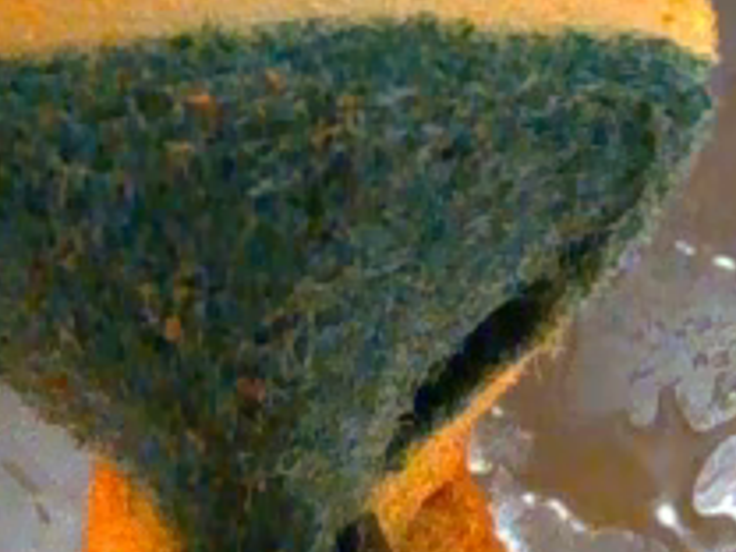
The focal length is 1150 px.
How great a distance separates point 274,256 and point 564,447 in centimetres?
15.4

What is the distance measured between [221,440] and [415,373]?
14 mm

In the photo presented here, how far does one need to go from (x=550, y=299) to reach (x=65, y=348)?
35 millimetres

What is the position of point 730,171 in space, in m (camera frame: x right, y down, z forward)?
(0.066, -0.019, 0.214)

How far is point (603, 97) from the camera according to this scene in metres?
0.08

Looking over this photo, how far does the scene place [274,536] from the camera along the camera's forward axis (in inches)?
3.16

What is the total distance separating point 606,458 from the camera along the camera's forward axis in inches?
8.81

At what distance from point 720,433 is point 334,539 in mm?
166

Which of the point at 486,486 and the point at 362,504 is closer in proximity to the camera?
the point at 362,504

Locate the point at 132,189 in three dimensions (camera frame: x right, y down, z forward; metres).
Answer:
(-0.015, -0.006, 0.074)

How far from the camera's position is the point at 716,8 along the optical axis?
201 millimetres

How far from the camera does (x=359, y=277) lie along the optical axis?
0.08 metres

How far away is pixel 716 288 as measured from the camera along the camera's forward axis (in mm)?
221

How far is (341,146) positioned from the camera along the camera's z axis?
0.07 metres

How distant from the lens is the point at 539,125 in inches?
3.06

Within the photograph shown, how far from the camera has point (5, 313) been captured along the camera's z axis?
0.08 m

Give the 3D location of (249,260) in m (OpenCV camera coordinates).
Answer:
(-0.008, -0.001, 0.075)

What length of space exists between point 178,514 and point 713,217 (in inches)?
6.15
